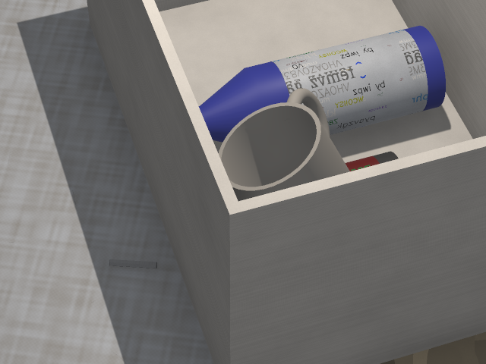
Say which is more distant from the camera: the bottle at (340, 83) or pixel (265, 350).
The farther one is the bottle at (340, 83).
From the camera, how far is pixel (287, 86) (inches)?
35.9 inches from the camera.
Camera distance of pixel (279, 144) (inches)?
Around 33.0 inches.
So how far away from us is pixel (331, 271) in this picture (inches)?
It's about 28.7 inches away.
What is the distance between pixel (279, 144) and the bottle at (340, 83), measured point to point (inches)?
Straight line: 4.2 inches.
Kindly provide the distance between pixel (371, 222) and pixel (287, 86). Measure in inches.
Looks like 9.2 inches.
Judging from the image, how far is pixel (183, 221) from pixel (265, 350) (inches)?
roughly 4.1 inches
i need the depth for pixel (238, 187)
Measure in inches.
30.6 inches or so.
